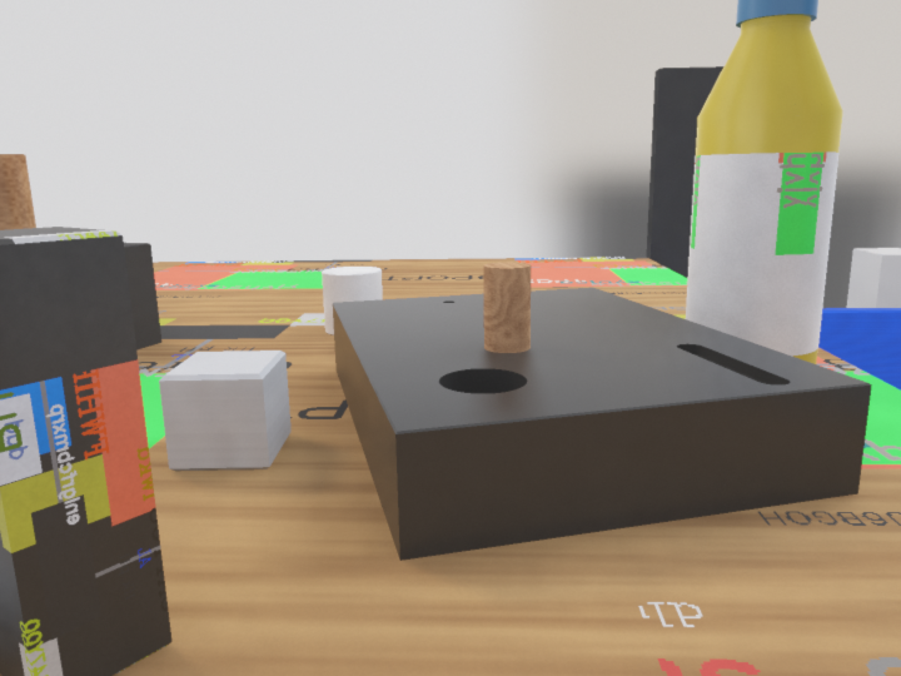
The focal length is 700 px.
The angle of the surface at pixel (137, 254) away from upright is 0°.
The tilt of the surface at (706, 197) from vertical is 0°.
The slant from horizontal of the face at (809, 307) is 90°.
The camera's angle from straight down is 77°.
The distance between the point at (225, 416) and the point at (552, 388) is 10.1 centimetres.
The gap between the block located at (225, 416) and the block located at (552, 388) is 2.3 centimetres.
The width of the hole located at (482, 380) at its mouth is 2.5 centimetres.
